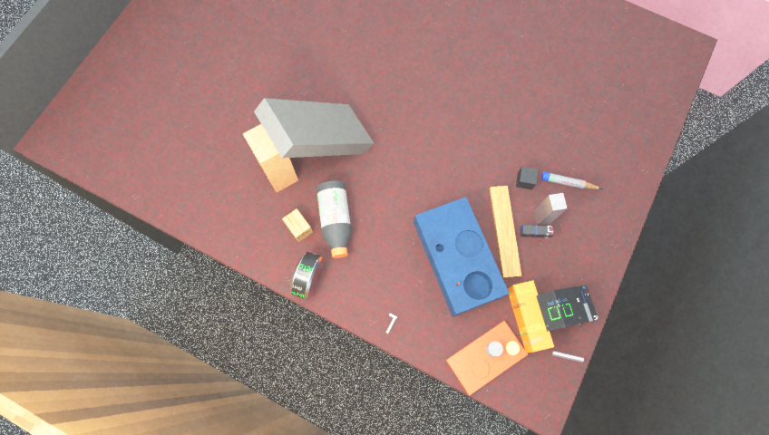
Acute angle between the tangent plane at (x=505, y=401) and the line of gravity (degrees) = 90
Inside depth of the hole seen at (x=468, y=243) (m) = 0.005
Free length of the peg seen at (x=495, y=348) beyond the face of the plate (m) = 0.029
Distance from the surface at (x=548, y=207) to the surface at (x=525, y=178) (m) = 0.095
